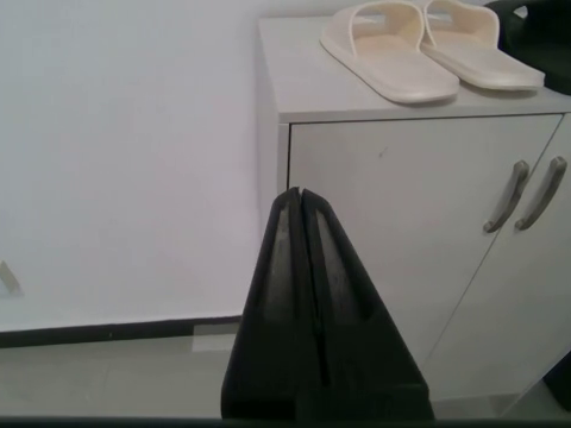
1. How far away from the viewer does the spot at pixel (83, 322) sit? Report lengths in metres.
0.81 metres
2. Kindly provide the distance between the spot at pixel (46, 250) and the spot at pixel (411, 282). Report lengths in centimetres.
61 centimetres
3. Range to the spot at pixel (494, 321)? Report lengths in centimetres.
53 centimetres
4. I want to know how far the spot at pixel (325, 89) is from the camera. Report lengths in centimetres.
31 centimetres
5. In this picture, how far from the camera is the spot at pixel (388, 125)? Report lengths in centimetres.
30 centimetres
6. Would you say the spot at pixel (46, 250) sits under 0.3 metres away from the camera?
no
